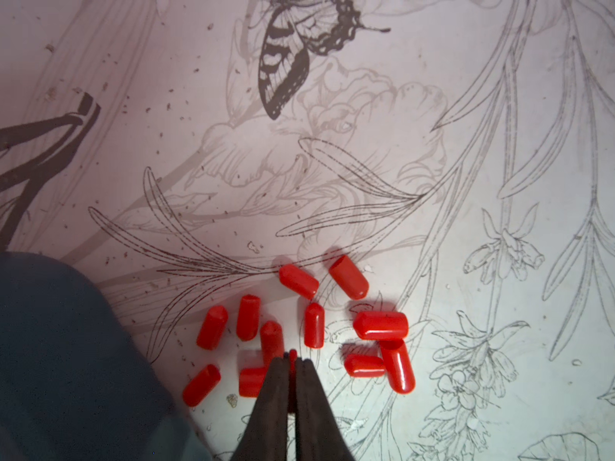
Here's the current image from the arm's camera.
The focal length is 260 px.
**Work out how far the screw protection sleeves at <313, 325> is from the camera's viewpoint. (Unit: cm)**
11.5

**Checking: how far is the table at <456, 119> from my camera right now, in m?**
0.121

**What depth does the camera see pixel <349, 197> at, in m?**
0.118

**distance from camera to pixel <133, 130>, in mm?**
104

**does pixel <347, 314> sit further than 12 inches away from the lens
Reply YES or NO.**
NO

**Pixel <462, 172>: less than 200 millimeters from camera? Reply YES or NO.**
YES

